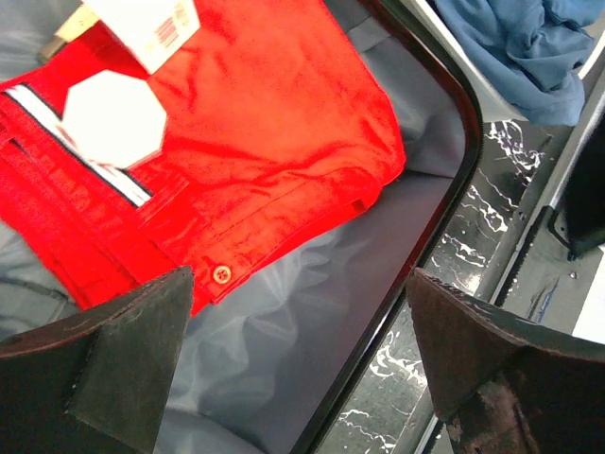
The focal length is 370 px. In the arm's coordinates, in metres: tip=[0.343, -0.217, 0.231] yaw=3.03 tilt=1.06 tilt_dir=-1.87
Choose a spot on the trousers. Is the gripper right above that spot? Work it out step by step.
Trousers: at (246, 132)
Where the gripper would land: (238, 284)
Error right in the picture ≈ 0.000 m
Error up in the picture ≈ 0.127 m
Picture right, in the arm's axes = (cos(yaw), sin(yaw)) = (cos(3.03), sin(3.03)) = (-0.994, 0.111)
Picture up, in the arm's axes = (-sin(yaw), cos(yaw)) = (-0.111, -0.994)
Move = error right × picture right + error up × picture up = 0.000 × (-0.994, 0.111) + 0.127 × (-0.111, -0.994) = (-0.014, -0.126) m
New position = tip + move = (0.343, -0.217) + (-0.014, -0.126) = (0.329, -0.343) m
Length of the move = √((-0.014)² + (-0.126)²) = 0.127 m
Lined up (within 0.02 m)? 0.127 ≥ 0.02, so no
